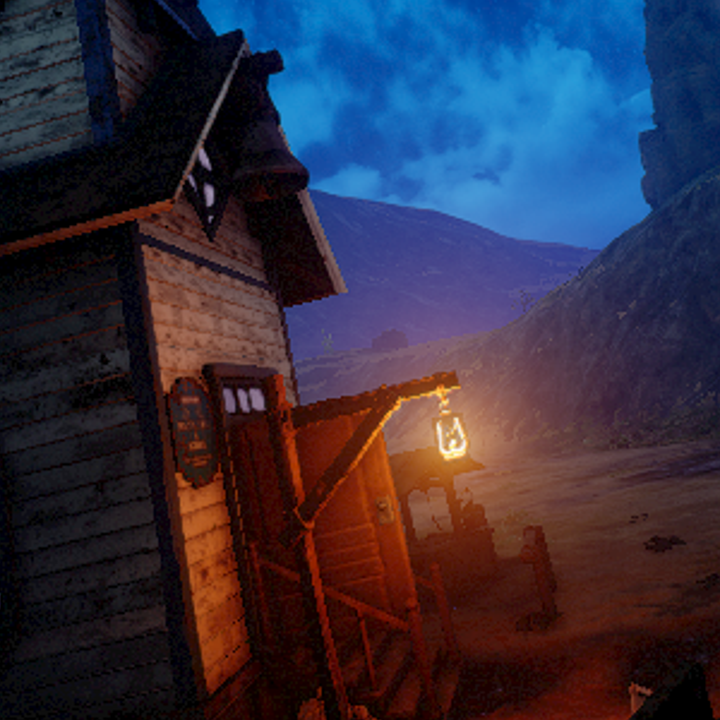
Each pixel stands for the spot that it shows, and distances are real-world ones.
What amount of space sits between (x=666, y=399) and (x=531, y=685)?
32189 mm

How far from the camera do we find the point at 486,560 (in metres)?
13.5

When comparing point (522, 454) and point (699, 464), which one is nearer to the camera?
point (699, 464)

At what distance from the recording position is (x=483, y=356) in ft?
189

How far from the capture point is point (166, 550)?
6.91 meters

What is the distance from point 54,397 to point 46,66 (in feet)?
10.6

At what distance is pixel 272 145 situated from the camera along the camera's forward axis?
884 centimetres

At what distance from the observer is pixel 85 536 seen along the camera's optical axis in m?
7.10

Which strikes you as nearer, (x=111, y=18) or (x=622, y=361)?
(x=111, y=18)

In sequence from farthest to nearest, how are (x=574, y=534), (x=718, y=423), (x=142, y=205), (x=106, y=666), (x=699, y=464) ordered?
1. (x=718, y=423)
2. (x=699, y=464)
3. (x=574, y=534)
4. (x=106, y=666)
5. (x=142, y=205)

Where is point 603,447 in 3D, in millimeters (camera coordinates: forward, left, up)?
(34056, -10804, -3748)

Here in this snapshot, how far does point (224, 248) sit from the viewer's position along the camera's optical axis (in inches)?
377

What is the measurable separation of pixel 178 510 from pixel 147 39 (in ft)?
17.1

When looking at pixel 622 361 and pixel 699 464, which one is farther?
pixel 622 361

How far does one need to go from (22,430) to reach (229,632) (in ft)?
8.51

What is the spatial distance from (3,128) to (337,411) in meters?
4.38

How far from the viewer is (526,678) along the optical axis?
8.43 m

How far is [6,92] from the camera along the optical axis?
7635 mm

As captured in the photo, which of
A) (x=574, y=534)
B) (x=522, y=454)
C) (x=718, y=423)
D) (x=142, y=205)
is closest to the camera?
(x=142, y=205)

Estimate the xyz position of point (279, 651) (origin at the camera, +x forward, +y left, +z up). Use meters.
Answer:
(7.88, 0.72, -2.68)

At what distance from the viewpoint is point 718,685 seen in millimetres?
6913

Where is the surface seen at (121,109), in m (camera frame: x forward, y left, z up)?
(7.62, 2.37, 2.52)

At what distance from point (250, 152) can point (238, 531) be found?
162 inches
